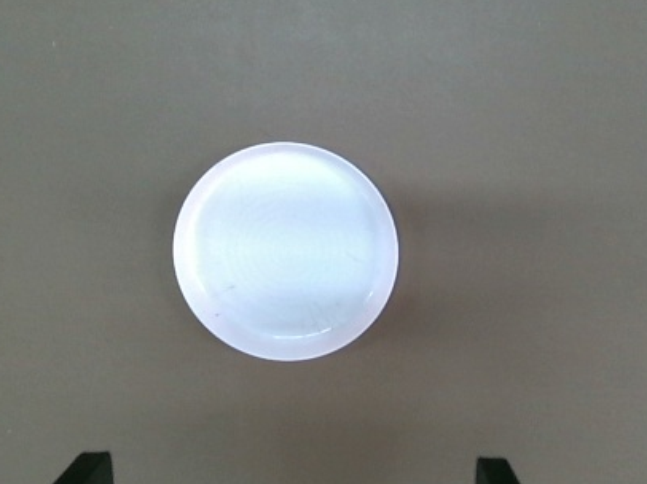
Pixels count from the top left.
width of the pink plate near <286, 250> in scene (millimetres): 185
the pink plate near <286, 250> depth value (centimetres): 51.9
